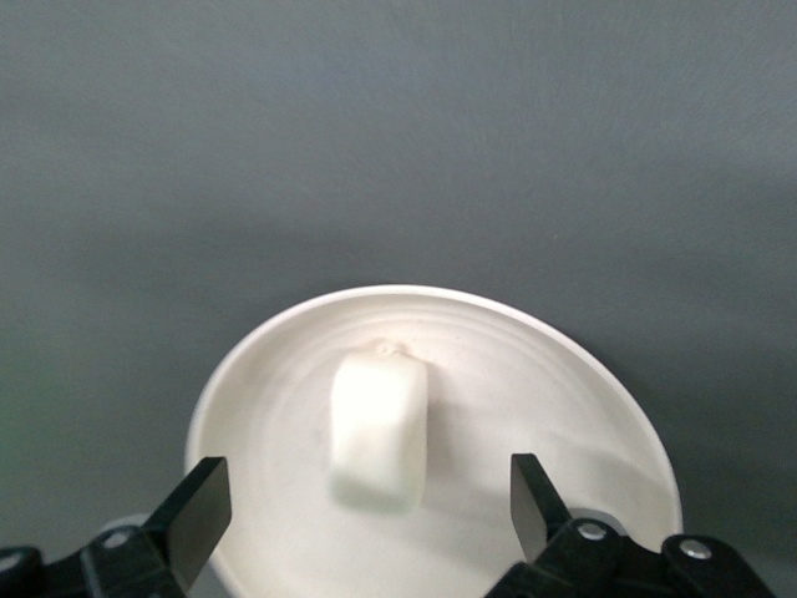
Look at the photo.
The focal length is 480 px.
- With the gripper opened to 2cm, will the bun fit between the fingers? Yes or no?
- no
- Give me the longest visible dimension of the bun. Give it in centimeters.
- roughly 6.5cm
- Range to the plate, in centimeters?
- roughly 18.5cm
- Measure how far the plate at (599,410) and the bun at (379,429) are from each other. Give it in centimeters.
- roughly 8.5cm
